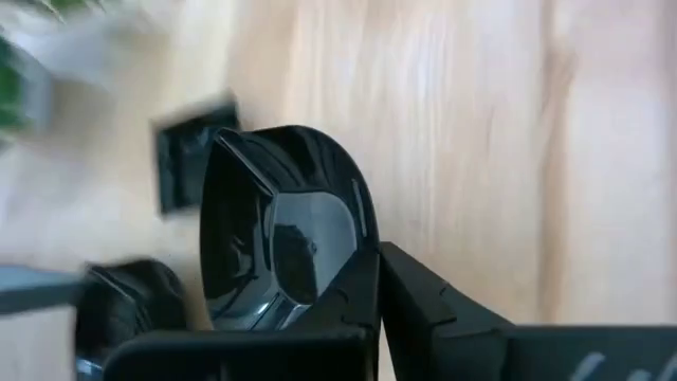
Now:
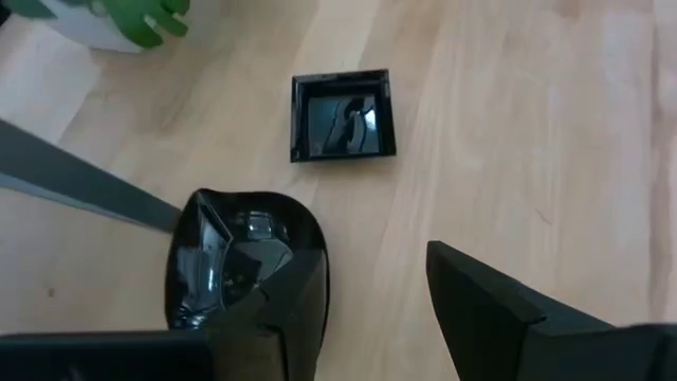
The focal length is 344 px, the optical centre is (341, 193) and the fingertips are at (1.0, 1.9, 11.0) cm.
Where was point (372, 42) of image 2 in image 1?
[233, 49]
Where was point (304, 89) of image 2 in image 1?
[168, 136]
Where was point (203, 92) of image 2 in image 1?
[95, 154]
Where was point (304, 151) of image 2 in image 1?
[181, 198]
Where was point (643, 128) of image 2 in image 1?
[531, 85]
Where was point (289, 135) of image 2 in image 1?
[157, 190]
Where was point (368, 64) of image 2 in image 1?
[231, 78]
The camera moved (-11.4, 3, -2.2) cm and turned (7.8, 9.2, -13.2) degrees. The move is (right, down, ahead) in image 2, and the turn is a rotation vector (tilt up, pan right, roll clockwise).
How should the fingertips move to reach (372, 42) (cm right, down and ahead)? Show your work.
In image 1: (233, 49)
Lens distortion: small
Corrected for the turn = (233, 49) rotated by (-7.8, -9.2, 13.2) degrees = (208, 68)
Disparity in x = 208 − 372 = -164 px
Pixels from centre = 208 − 341 = -133 px
Depth = (focal length × move right − pixels from centre × move ahead) / disparity = (344 × (-11.4) − (-133) × (-2.2)) / (-164) = (-3921.6 − 292.6) / (-164) = -4214.2 / (-164) = 25.7 cm
Right of the camera = (x − centre x) × depth / focal length = (372 − 341) × 25.7 / 344 = 2.3 cm
Down from the camera = (y − centre y) × depth / focal length = (42 − 193) × 25.7 / 344 = -11.3 cm
Offset = (right, down, depth) − fingertips = (2.3, -11.3, 25.7) − (1.0, 1.9, 11.0) = (1.3, -13.2, 14.7) cm
Would closing now pinch that exact spot? no
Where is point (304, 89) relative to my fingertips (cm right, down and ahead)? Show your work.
In image 1: (168, 136)
Lens distortion: small
Corrected for the turn = (168, 136) rotated by (-7.8, -9.2, 13.2) degrees = (112, 133)
Disparity in x = 112 − 304 = -192 px
Pixels from centre = 112 − 341 = -229 px
Depth = (focal length × move right − pixels from centre × move ahead) / disparity = (344 × (-11.4) − (-229) × (-2.2)) / (-192) = (-3921.6 − 503.8) / (-192) = -4425.4 / (-192) = 23.0 cm
Right of the camera = (x − centre x) × depth / focal length = (304 − 341) × 23.0 / 344 = -2.5 cm
Down from the camera = (y − centre y) × depth / focal length = (89 − 193) × 23.0 / 344 = -7.0 cm
Offset = (right, down, depth) − fingertips = (-2.5, -7.0, 23.0) − (1.0, 1.9, 11.0) = (-3.5, -8.9, 12.0) cm
Would closing now pinch that exact spot? no
